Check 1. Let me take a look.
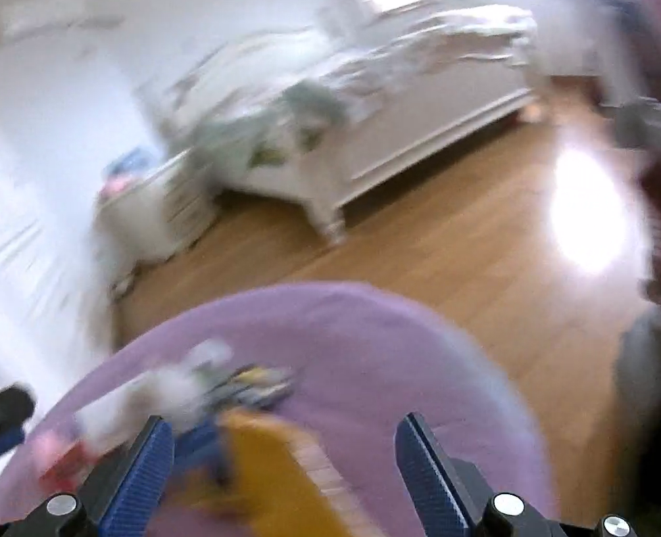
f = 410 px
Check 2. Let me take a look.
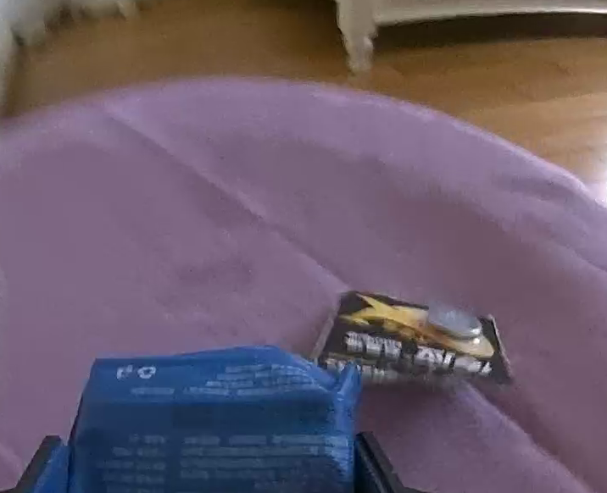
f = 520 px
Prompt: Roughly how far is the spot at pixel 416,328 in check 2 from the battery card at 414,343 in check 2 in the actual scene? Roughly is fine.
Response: 7 millimeters.

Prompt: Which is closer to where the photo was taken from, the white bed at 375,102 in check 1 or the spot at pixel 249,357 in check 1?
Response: The spot at pixel 249,357 in check 1.

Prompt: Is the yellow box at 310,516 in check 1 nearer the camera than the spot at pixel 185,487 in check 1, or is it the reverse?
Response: The yellow box at 310,516 in check 1.

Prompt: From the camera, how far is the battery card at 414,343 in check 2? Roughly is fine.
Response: 171 millimeters.

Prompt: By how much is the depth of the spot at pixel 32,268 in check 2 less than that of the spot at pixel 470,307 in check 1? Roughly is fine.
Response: 978 millimeters.

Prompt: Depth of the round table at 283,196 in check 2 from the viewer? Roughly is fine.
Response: 242 millimeters.

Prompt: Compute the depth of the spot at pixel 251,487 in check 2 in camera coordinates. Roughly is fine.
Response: 102 millimeters.

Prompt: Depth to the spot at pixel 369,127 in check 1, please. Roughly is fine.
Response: 1773 millimeters.

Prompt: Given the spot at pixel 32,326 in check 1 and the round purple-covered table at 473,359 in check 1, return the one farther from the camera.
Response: The spot at pixel 32,326 in check 1.

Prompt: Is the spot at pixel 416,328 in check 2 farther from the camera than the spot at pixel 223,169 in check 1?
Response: No.

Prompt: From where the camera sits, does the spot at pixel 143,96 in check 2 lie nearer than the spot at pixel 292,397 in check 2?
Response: No.

